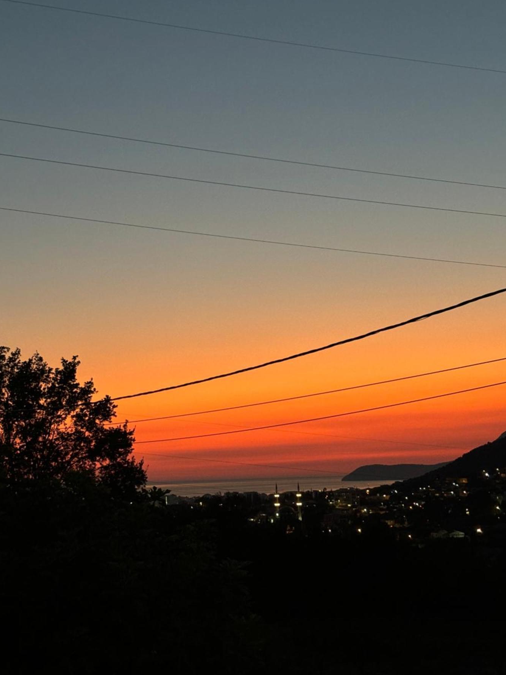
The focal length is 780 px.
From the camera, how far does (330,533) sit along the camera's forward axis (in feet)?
115

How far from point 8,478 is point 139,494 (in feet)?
5.85

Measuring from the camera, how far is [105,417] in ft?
114

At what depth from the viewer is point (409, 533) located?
57350 mm

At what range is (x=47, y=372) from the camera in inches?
1365

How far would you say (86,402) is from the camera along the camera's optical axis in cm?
3479

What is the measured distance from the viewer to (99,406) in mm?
34701

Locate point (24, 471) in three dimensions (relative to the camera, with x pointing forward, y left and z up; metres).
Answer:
(31.13, 9.09, -5.35)

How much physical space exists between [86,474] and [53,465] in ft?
77.3

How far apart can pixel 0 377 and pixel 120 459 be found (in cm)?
633

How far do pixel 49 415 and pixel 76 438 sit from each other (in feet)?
5.14

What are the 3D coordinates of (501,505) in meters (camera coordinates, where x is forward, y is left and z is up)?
(76.67, -24.31, -16.46)

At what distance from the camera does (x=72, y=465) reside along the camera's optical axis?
33.1m

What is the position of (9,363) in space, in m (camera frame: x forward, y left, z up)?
(34.31, 10.73, -1.15)

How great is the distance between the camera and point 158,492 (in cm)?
1013

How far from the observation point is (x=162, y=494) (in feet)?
33.3
